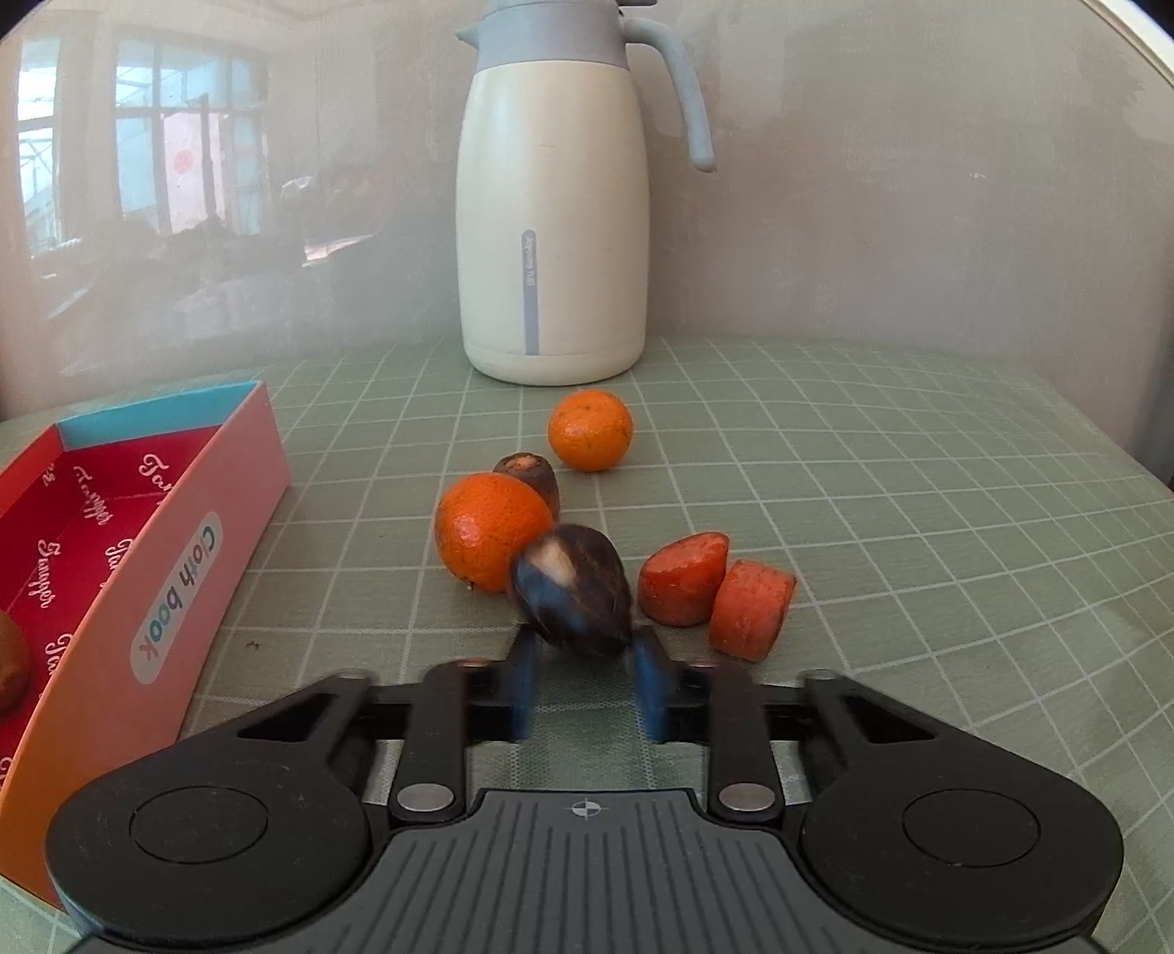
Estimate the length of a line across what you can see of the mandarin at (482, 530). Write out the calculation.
Physical size ≈ 3.9 cm
Endpoints: (453, 574), (518, 479)
Size in the image = √((518 − 453)² + (574 − 479)²) = 115 px
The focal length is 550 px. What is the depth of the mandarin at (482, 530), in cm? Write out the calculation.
Distance = focal length × physical size / size in the image = 550 × 3.9 / 115 = 18.7 cm
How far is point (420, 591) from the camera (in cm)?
19.9
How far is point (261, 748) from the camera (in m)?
0.064
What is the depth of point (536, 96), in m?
0.252
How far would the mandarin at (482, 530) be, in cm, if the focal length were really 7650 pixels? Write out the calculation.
Distance = focal length × physical size / size in the image = 7650 × 3.9 / 115 = 259.4 cm
